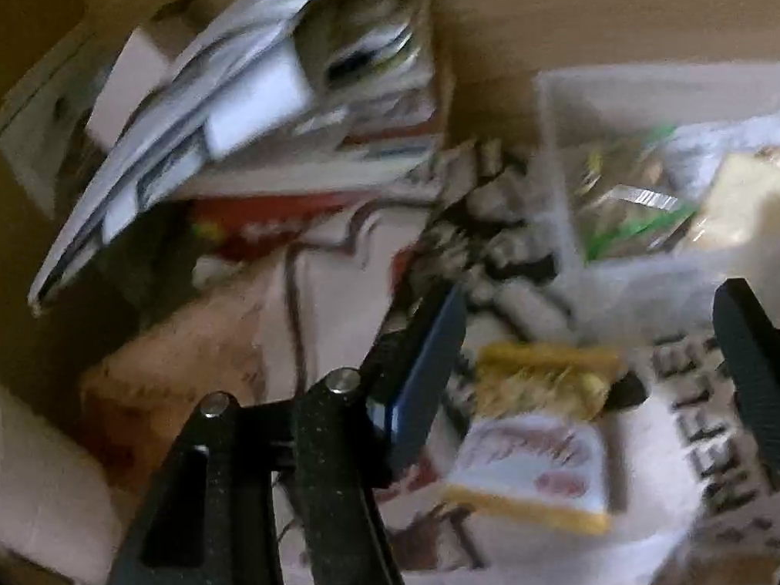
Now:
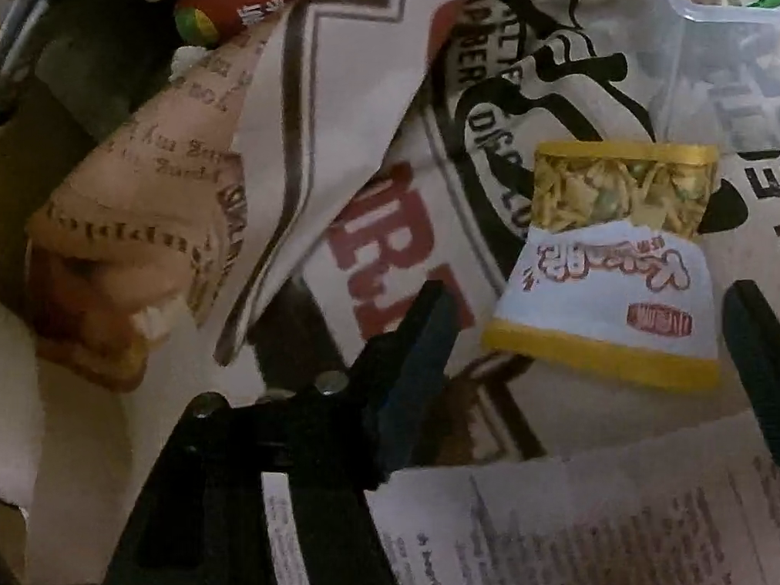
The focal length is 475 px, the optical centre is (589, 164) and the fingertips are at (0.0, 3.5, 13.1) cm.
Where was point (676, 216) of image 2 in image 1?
[582, 406]
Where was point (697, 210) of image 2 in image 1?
[598, 400]
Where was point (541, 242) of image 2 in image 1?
[481, 427]
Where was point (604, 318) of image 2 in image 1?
[523, 483]
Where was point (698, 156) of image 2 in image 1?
[601, 359]
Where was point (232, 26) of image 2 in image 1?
[239, 238]
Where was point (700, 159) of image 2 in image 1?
[602, 361]
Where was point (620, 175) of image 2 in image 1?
[538, 378]
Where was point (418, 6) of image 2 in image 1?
[379, 255]
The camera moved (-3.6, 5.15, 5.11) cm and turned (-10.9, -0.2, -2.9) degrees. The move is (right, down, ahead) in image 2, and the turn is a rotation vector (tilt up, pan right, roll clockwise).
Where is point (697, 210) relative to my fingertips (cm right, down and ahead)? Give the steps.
In image 1: (598, 400)
Lens distortion: large, but it mostly cancels out here
Without the rotation = (598, 400) rotated by (10.9, 0.2, 2.9) degrees = (590, 296)
Disparity in x = 590 - 697 = -107 px
Pixels from centre = 590 - 589 = 1 px
Depth = (focal length * move right - pixels from centre * move ahead) / disparity = (475 * (-3.6) - 1 * 5.11) / (-107) = (-1710 - 5.11) / (-107) = -1715.11 / (-107) = 16.0 cm
Right of the camera = (x - centre x) * depth / focal length = (697 - 589) * 16.0 / 475 = 3.6 cm
Down from the camera = (y - centre y) * depth / focal length = (210 - 164) * 16.0 / 475 = 1.5 cm
From the fingertips = (right, down, depth) - fingertips = (3.6, 1.5, 16.0) - (0.0, 3.5, 13.1) = (3.6, -2.0, 2.9) cm
Between the fingers? no
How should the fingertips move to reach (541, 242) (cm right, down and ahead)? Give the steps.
In image 1: (481, 427)
Lens distortion: too large to triangulate
Estimated depth ≈ 14.2 cm
Right of the camera = (x - centre x) * depth / focal length = (541 - 589) * 14.2 / 475 = -1.4 cm
Down from the camera = (y - centre y) * depth / focal length = (242 - 164) * 14.2 / 475 = 2.3 cm
From the fingertips = (right, down, depth) - fingertips = (-1.4, 2.3, 14.2) - (0.0, 3.5, 13.1) = (-1.4, -1.2, 1.1) cm
Between the fingers? maybe
